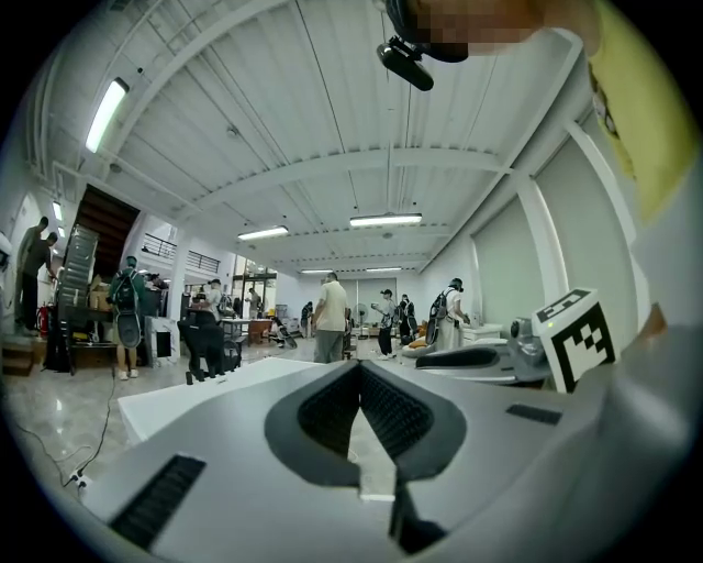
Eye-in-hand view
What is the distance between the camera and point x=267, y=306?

469 cm

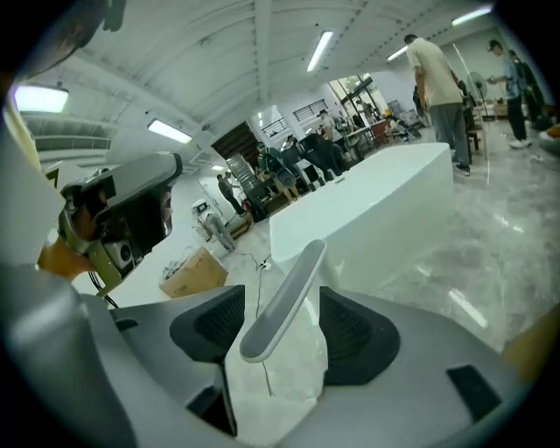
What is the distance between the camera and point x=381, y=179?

64 cm

